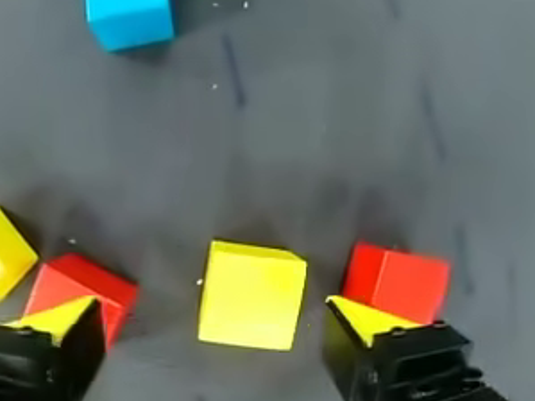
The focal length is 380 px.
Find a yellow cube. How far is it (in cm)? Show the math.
Position in the image: (253, 287)
Edge pixels: (204, 290), (302, 304)
Span in the image = √((302 - 204)² + (304 - 290)²) = 99 px
True span ≈ 3.1 cm
Distance from the camera = focal length × true span / span in the image = 380 × 3.1 / 99 = 11.9 cm
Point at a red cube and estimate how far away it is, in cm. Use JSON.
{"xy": [399, 283], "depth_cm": 11.2}
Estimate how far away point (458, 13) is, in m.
0.157
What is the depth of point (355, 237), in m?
0.144
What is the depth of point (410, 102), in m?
0.150
